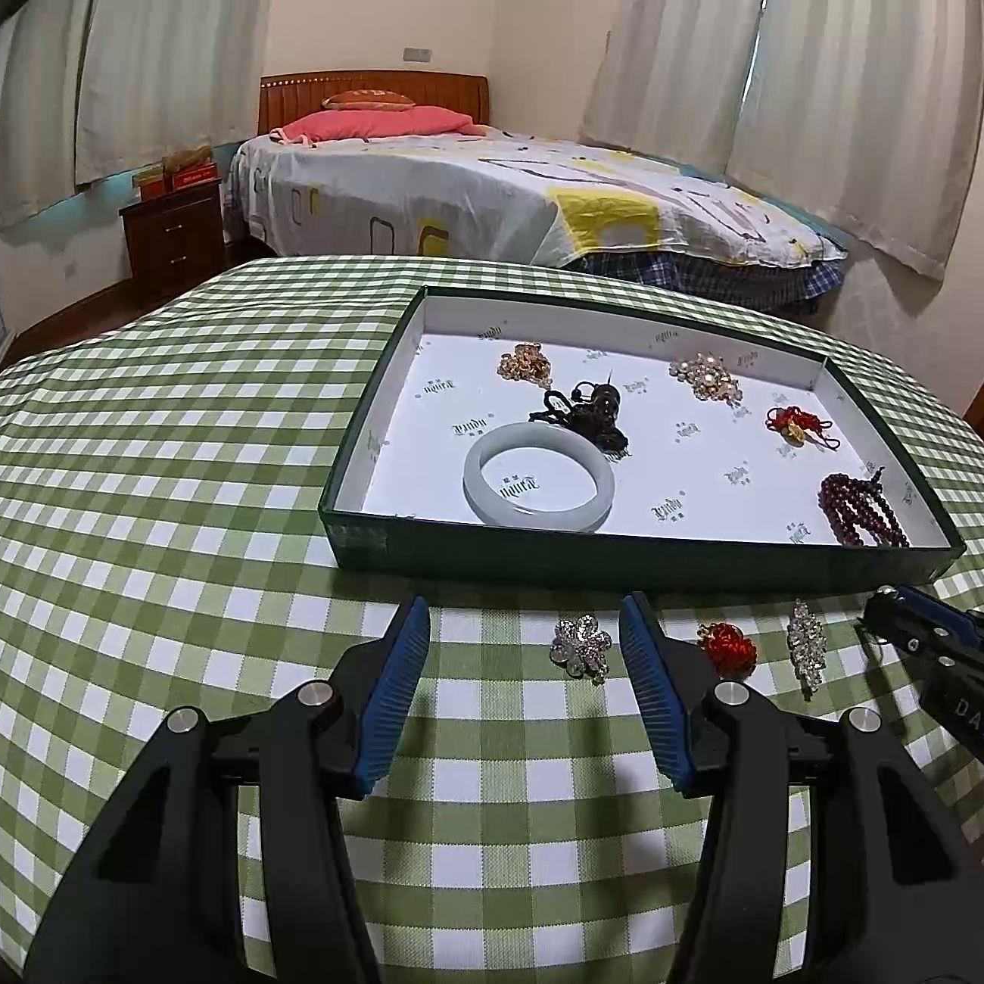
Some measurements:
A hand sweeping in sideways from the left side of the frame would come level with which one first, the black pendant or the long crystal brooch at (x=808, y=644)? The black pendant
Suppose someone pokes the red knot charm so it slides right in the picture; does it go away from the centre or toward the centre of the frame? Away from the centre
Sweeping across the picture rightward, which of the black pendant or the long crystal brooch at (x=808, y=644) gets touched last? The long crystal brooch
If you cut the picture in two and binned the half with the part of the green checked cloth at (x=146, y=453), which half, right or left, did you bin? Left
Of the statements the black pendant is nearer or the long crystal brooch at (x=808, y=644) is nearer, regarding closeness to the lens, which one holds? The long crystal brooch is nearer
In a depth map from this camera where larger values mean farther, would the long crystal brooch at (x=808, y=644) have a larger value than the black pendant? No
